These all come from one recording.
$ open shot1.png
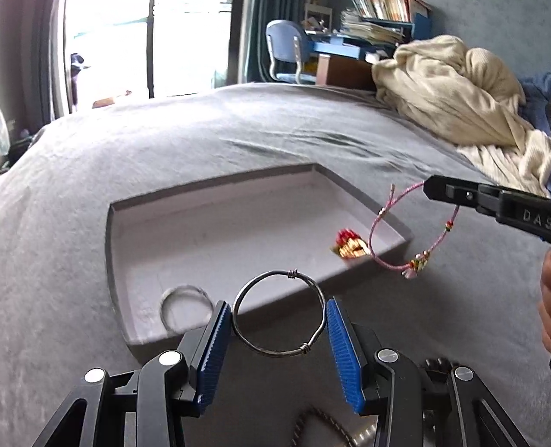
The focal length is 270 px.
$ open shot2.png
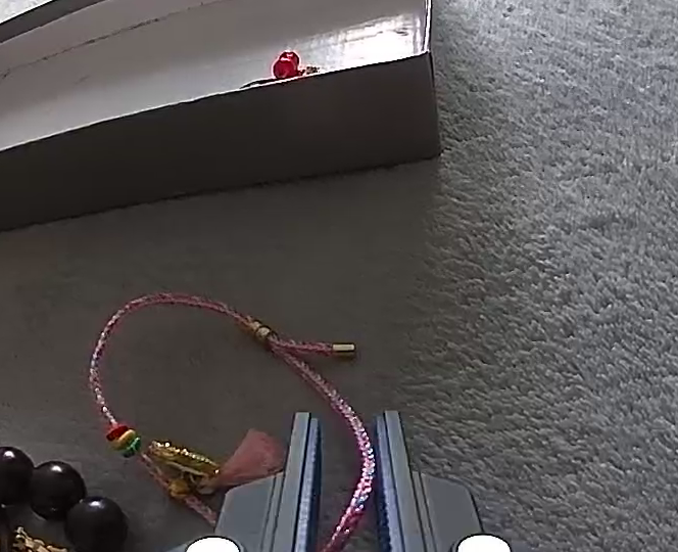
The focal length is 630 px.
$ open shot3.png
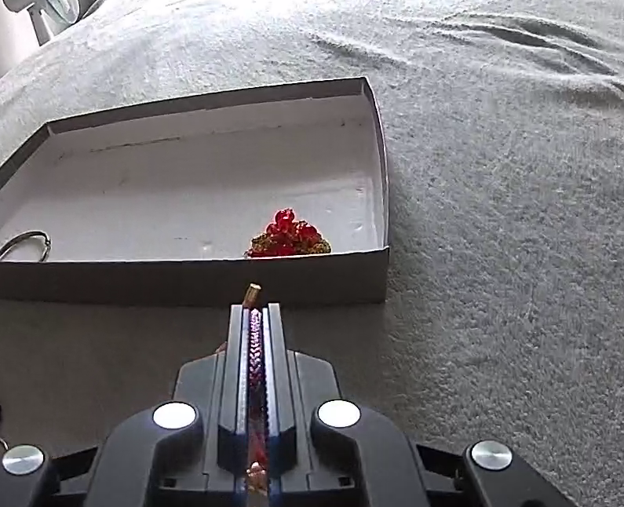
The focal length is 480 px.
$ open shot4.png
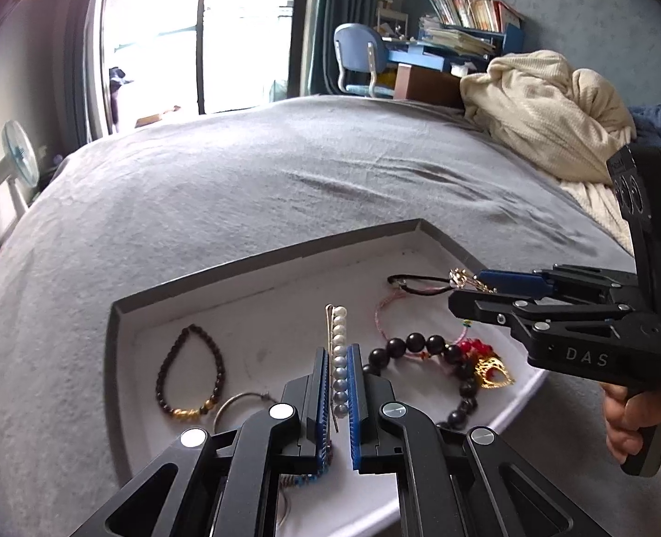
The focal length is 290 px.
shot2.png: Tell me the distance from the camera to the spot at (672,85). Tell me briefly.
The depth is 18.3 cm.
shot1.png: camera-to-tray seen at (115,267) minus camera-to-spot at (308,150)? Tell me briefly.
Approximately -30.9 cm.
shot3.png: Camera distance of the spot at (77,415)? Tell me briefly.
Close to 20.4 cm.
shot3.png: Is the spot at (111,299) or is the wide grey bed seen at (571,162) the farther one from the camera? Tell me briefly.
The wide grey bed seen at (571,162), it's more distant.
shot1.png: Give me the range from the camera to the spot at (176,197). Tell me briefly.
It's about 30.4 cm away.
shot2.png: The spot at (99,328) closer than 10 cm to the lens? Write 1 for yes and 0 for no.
0
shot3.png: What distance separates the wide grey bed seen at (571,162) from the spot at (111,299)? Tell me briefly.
It's about 30.0 cm.
